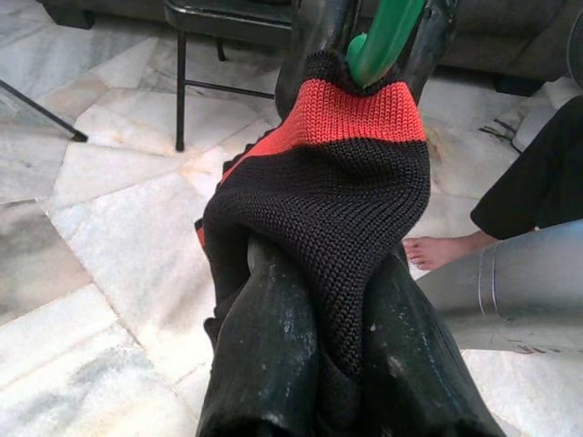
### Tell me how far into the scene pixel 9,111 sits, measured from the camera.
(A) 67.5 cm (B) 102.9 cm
(B) 102.9 cm

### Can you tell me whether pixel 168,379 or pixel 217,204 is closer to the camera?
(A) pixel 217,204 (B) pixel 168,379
(A) pixel 217,204

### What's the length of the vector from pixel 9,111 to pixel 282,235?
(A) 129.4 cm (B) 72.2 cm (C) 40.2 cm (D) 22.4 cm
(A) 129.4 cm

